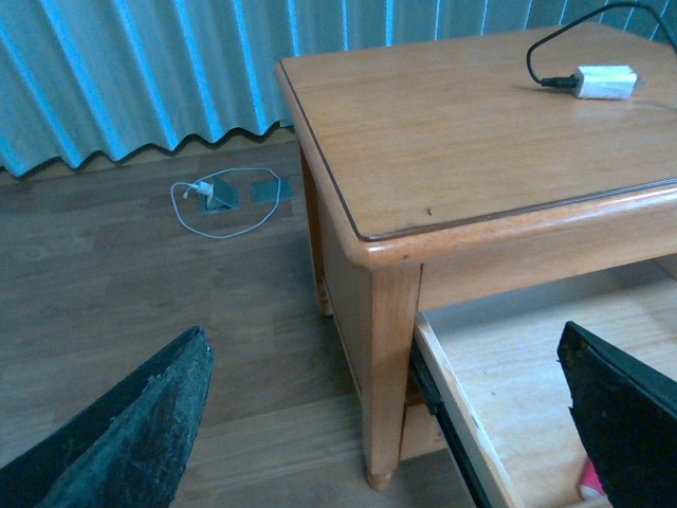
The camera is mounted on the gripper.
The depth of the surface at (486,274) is 33.5cm.
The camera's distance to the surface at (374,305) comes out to 32.4cm.
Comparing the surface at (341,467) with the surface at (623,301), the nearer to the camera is the surface at (623,301).
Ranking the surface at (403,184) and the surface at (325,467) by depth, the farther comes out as the surface at (325,467).
